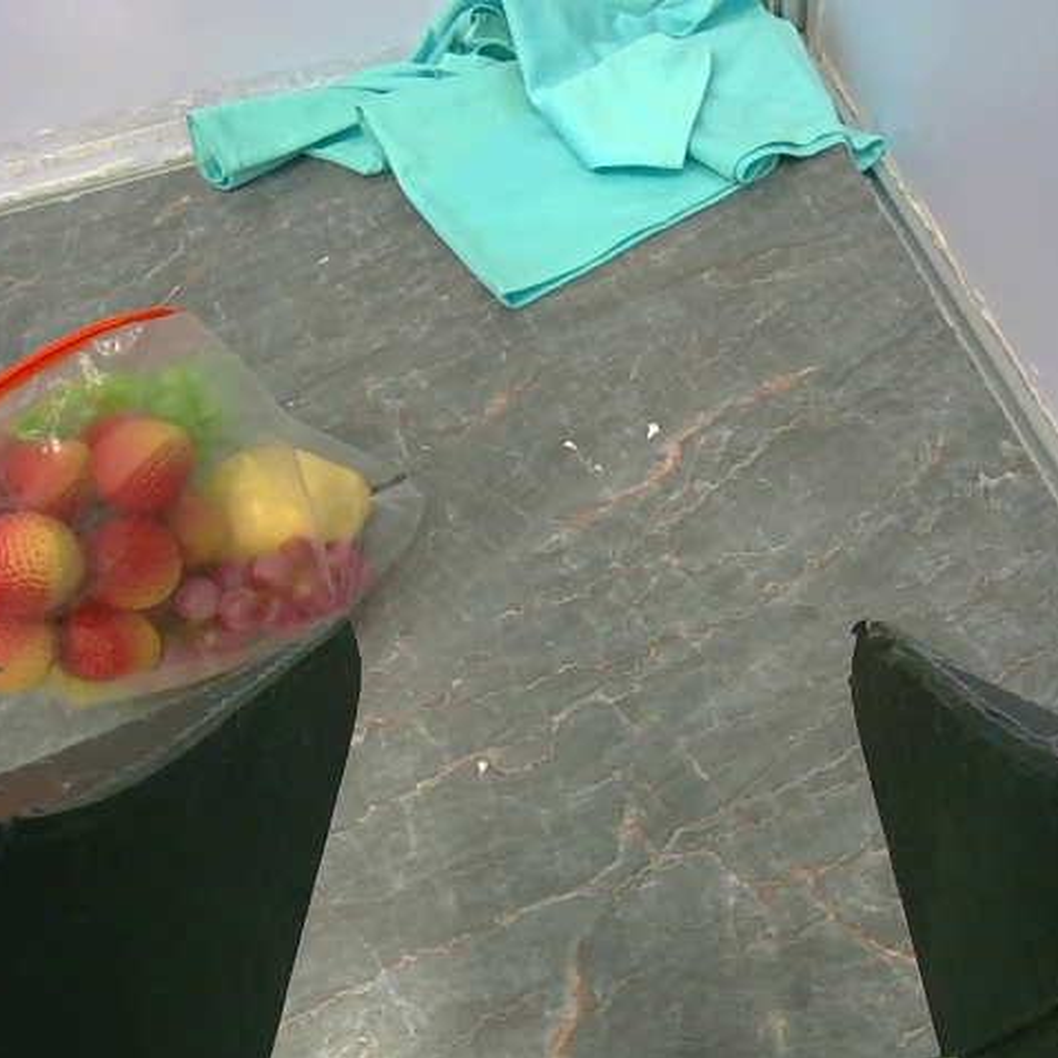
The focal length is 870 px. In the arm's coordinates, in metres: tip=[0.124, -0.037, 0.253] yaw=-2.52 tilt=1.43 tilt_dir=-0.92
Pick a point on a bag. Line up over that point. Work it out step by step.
Bag: pixel (125, 533)
Where the gripper would land: (698, 879)
Gap right in the image ~ -0.209 m
Gap up in the image ~ 0.112 m
Image right, in the arm's axes = (cos(yaw), sin(yaw)) = (cos(-2.52), sin(-2.52)) = (-0.813, -0.582)
Image up, in the arm's axes = (-sin(yaw), cos(yaw)) = (0.582, -0.813)
Move = gap right * image right + gap up * image up = -0.209 * (-0.813, -0.582) + 0.112 * (0.582, -0.813) = (0.235, 0.031) m
New position = tip + move = (0.124, -0.037) + (0.235, 0.031) = (0.359, -0.006) m
Distance to move = sqrt(0.235**2 + 0.031**2) = 0.237 m
Lined up before the move (within 0.02 m)? 0.237 >= 0.02, so no
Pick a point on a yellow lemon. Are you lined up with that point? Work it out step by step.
Yellow lemon: pixel (269, 500)
Where the gripper would land: (698, 879)
Gap right in the image ~ -0.180 m
Gap up in the image ~ 0.152 m
Image right, in the arm's axes = (cos(yaw), sin(yaw)) = (cos(-2.52), sin(-2.52)) = (-0.813, -0.582)
Image up, in the arm's axes = (-sin(yaw), cos(yaw)) = (0.582, -0.813)
Move = gap right * image right + gap up * image up = -0.180 * (-0.813, -0.582) + 0.152 * (0.582, -0.813) = (0.235, -0.019) m
New position = tip + move = (0.124, -0.037) + (0.235, -0.019) = (0.359, -0.056) m
Distance to move = sqrt(0.235**2 + (-0.019)**2) = 0.236 m
Lined up (within 0.02 m)? 0.236 >= 0.02, so no
